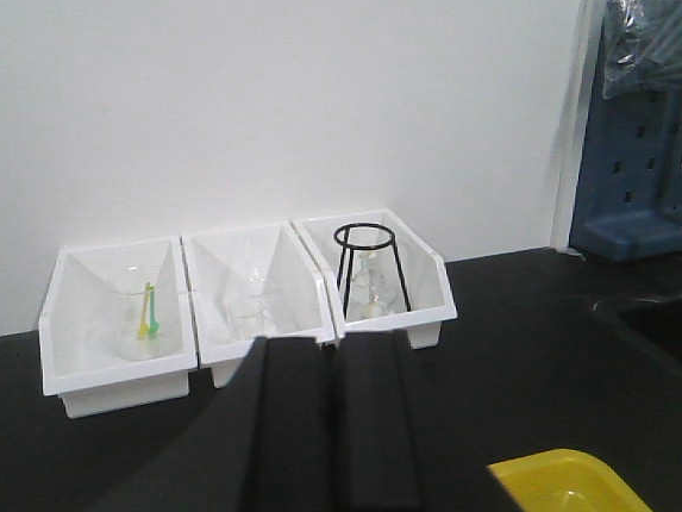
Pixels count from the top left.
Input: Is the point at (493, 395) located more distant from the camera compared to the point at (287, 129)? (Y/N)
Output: N
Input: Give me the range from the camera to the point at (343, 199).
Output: 34.7 inches
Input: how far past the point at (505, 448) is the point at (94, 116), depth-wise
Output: 4.2 inches
